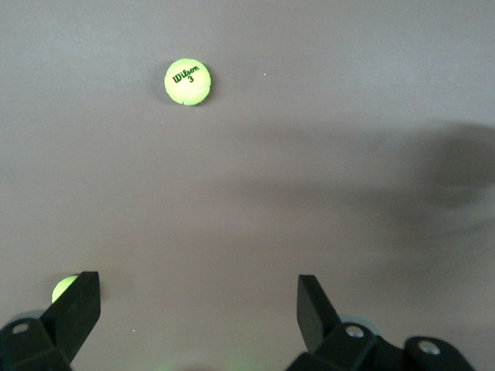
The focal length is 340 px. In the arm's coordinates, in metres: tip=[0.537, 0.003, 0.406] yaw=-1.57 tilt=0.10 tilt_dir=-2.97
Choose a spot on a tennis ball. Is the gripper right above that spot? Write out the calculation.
Tennis ball: at (187, 81)
Going straight down, the gripper lands at: (209, 157)
Offset right in the picture ≈ -0.027 m
Offset up in the picture ≈ 0.123 m
Picture right, in the arm's axes = (cos(yaw), sin(yaw)) = (cos(-1.57), sin(-1.57)) = (0.001, -1.000)
Picture up, in the arm's axes = (-sin(yaw), cos(yaw)) = (1.000, 0.001)
Move = offset right · picture right + offset up · picture up = -0.027 · (0.001, -1.000) + 0.123 · (1.000, 0.001) = (0.123, 0.027) m
Target = tip + move = (0.537, 0.003) + (0.123, 0.027) = (0.660, 0.030) m
Length of the move = √(0.123² + 0.027²) = 0.126 m
Lined up (within 0.02 m)? 0.126 ≥ 0.02, so no
